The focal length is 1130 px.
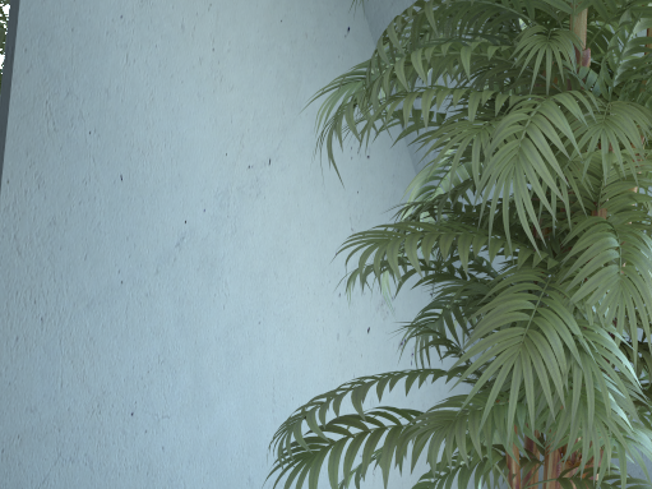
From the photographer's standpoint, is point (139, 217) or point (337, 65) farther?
point (337, 65)

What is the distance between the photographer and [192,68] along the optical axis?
258cm

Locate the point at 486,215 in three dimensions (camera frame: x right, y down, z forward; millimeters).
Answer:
(277, -50, 1933)

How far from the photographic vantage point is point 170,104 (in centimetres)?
254

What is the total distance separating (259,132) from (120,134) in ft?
1.40

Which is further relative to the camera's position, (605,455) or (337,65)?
(337,65)

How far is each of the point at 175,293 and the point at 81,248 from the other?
29 cm

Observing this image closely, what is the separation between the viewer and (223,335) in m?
2.75

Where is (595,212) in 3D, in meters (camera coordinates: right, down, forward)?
(0.43, -0.05, 1.77)

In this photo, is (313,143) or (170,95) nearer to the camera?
(170,95)

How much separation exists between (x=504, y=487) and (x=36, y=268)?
6.84 feet

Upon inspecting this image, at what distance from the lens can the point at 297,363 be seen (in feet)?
9.72

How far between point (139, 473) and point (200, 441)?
186 millimetres

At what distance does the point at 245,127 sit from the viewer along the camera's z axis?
2.73m

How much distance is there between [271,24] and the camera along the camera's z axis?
2.76m

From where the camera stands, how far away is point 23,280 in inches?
90.7

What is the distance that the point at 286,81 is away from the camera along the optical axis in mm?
2824

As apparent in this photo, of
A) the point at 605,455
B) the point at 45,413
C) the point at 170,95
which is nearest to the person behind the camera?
the point at 605,455

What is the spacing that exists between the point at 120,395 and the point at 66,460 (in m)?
0.18

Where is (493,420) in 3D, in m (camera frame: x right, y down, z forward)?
(0.25, 0.27, 1.71)

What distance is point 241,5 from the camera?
2.68 metres

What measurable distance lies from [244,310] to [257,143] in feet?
1.34

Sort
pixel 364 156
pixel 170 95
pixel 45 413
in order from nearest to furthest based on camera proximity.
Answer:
pixel 45 413 → pixel 170 95 → pixel 364 156
